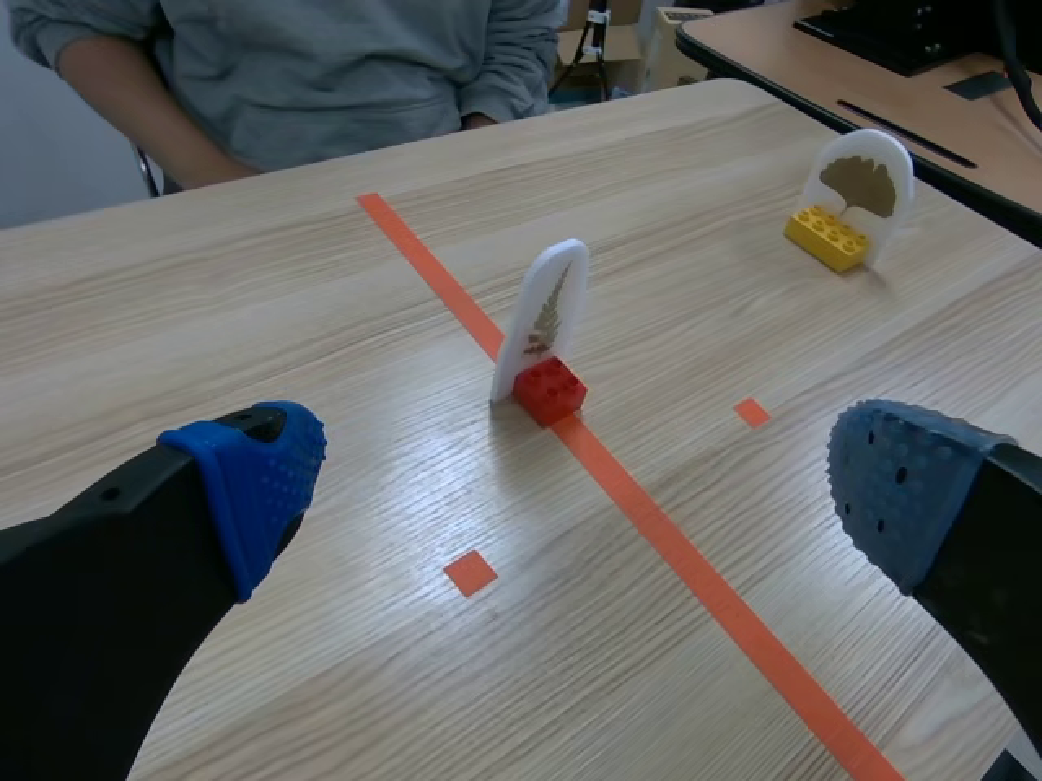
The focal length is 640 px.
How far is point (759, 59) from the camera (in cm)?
86.1
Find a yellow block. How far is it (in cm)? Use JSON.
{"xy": [823, 235], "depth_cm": 52.1}
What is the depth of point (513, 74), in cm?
70.9
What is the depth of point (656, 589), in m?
0.327
